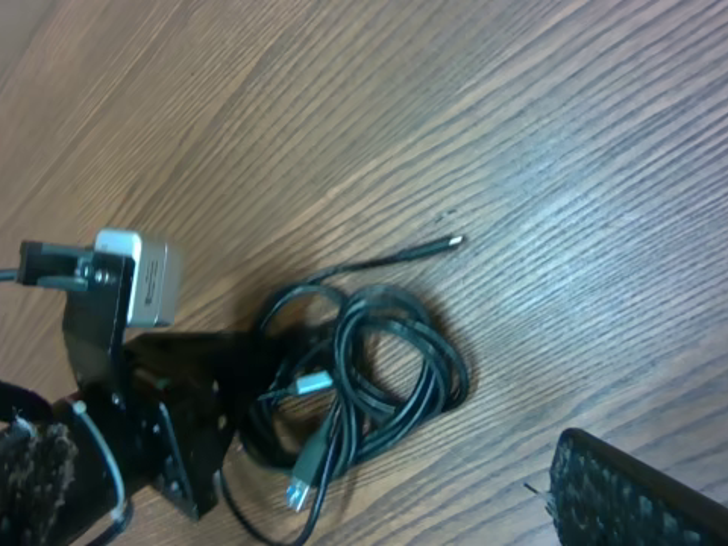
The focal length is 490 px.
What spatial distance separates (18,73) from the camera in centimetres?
49.2

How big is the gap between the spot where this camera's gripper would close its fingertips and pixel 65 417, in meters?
0.157

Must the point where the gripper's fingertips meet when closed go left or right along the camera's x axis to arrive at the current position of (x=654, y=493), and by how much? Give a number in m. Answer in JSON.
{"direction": "right", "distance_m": 0.050}

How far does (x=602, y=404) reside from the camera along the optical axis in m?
0.235

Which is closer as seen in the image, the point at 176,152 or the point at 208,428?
the point at 208,428

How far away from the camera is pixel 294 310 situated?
31.2 centimetres

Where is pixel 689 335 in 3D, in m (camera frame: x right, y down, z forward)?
(0.138, 0.027, 0.223)

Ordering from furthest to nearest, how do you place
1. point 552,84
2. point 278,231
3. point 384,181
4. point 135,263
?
point 278,231 > point 384,181 > point 552,84 > point 135,263

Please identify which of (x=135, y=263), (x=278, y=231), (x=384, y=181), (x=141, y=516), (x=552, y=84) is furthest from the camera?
(x=141, y=516)

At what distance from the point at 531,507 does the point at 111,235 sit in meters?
0.234

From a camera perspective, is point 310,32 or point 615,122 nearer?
point 615,122

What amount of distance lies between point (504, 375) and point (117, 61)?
409mm

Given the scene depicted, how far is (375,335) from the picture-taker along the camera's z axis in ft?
0.941

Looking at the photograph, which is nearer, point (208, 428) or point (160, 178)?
point (208, 428)

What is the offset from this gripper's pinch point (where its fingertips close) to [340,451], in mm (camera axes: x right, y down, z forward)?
(-4, 66, 182)

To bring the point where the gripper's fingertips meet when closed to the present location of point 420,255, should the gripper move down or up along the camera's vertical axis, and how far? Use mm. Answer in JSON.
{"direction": "up", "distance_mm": 44}

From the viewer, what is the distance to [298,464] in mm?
283

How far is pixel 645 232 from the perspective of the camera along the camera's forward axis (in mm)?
233

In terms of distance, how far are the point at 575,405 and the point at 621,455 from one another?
16.9 centimetres

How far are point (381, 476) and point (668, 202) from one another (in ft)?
0.648

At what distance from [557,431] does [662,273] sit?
85 millimetres

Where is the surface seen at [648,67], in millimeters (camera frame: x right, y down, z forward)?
(129, -94, 237)

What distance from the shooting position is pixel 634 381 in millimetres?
230

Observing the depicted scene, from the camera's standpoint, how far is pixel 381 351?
0.932 feet

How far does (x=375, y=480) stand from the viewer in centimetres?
28.0

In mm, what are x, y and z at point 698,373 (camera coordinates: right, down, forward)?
(140, 42, 221)

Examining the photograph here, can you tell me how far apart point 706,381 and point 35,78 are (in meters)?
0.602
